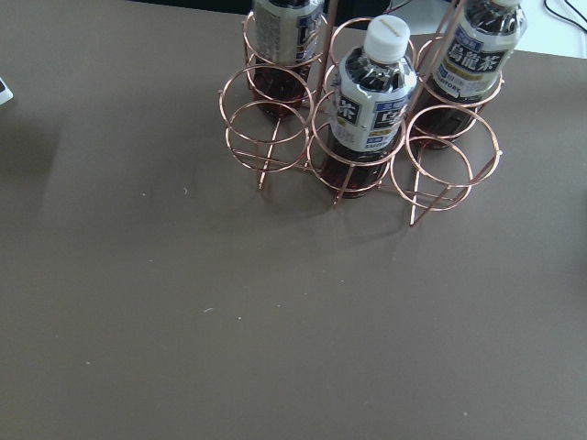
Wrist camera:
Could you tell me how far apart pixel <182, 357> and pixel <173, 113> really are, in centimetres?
28.4 centimeters

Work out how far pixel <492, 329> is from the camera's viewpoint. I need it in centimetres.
45.4 centimeters

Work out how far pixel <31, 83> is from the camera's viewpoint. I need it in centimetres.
52.0 centimeters

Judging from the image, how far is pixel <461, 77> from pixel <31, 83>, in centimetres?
49.6 centimeters

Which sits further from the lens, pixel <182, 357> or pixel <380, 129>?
pixel <182, 357>

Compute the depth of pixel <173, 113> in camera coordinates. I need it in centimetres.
51.7 centimeters

